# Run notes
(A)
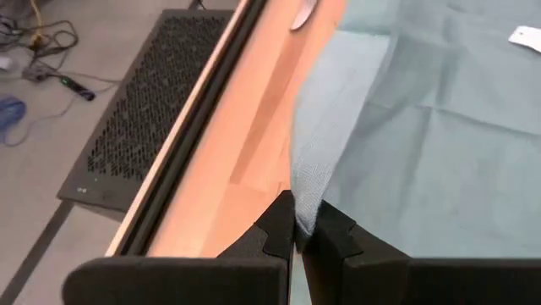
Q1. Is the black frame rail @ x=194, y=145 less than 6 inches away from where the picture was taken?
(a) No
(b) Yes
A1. (a)

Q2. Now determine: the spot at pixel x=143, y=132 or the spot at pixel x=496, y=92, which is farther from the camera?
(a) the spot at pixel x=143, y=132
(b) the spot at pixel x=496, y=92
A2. (a)

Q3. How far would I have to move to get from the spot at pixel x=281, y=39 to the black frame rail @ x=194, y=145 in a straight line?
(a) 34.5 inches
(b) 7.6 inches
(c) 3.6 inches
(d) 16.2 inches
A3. (b)

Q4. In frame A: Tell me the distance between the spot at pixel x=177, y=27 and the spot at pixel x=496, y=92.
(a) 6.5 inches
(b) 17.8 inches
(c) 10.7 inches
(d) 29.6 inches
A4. (d)

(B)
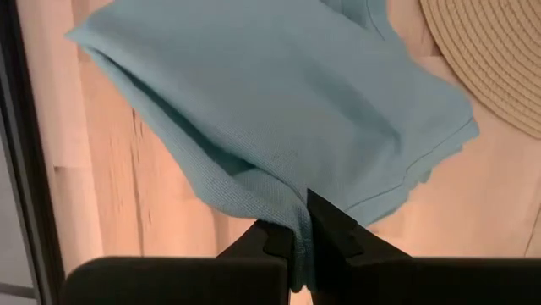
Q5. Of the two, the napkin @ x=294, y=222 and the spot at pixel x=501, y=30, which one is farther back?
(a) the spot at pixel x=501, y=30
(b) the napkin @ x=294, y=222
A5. (a)

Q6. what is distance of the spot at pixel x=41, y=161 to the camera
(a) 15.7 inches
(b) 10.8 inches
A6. (b)

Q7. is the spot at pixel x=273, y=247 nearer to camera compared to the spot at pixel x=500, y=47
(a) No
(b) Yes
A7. (b)

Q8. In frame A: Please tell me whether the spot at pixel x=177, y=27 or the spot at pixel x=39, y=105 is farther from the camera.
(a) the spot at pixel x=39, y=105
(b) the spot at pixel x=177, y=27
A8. (a)

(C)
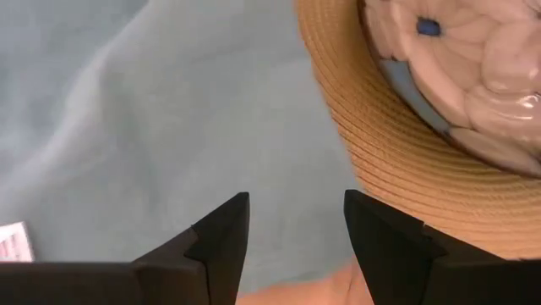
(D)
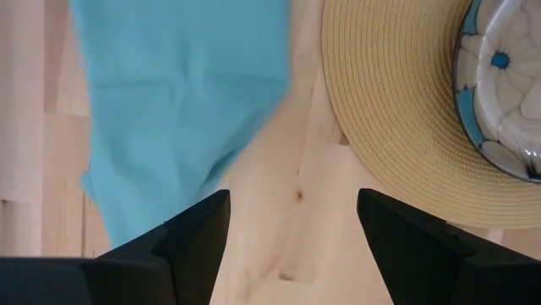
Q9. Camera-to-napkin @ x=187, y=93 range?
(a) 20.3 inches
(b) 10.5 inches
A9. (b)

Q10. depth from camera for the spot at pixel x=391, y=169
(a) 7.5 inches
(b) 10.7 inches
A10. (b)

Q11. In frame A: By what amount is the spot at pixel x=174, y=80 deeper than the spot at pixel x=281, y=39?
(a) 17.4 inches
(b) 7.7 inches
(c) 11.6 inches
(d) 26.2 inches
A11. (c)

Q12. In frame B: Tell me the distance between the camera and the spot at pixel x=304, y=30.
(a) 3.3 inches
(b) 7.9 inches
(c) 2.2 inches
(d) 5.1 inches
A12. (b)

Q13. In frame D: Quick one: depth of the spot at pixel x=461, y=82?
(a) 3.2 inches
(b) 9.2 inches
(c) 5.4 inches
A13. (b)

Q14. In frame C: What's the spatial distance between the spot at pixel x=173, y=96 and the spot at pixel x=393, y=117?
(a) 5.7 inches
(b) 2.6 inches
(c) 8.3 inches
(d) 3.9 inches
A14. (a)

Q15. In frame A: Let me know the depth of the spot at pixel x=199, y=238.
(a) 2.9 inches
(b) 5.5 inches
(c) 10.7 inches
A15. (c)

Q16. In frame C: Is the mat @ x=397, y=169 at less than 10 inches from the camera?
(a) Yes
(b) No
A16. (a)

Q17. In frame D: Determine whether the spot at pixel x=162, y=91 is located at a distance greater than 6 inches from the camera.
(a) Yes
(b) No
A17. (a)

